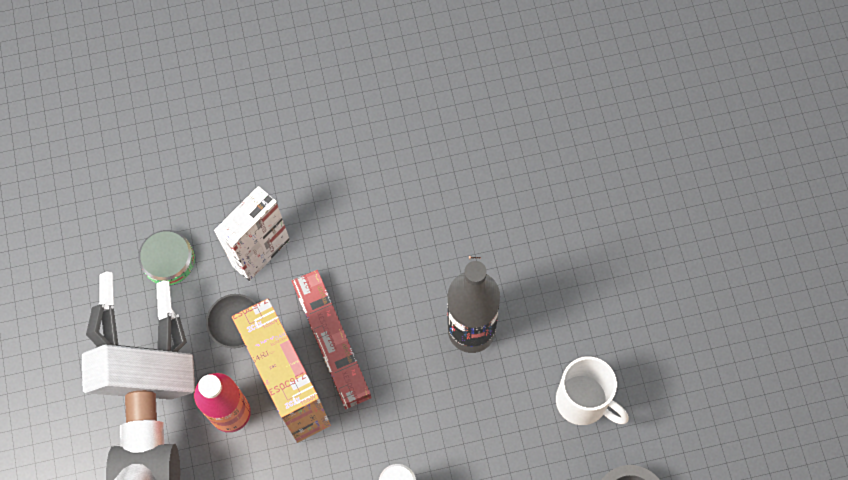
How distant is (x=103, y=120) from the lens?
7.112 ft

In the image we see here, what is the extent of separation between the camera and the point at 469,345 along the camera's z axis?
1.980 meters

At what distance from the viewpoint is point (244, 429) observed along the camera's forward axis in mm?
1991

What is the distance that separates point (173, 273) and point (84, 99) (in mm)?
369

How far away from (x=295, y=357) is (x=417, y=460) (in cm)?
28.4

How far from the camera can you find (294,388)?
1.807 metres

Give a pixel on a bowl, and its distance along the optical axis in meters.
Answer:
(224, 322), 2.044 meters

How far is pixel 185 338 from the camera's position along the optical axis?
1947mm

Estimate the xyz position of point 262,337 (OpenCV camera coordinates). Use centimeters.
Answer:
(-22.9, 13.9, 183.2)

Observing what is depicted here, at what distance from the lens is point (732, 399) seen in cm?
199.3

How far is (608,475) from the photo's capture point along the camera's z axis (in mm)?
1910

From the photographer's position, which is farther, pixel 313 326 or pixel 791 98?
pixel 791 98

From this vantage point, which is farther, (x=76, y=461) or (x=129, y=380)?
(x=76, y=461)

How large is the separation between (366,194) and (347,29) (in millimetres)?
307

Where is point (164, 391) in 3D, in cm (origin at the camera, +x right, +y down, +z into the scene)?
(-37.8, 22.1, 187.9)

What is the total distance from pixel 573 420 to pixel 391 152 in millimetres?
535

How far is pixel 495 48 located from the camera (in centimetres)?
219.9

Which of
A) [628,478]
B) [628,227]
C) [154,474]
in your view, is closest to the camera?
[154,474]
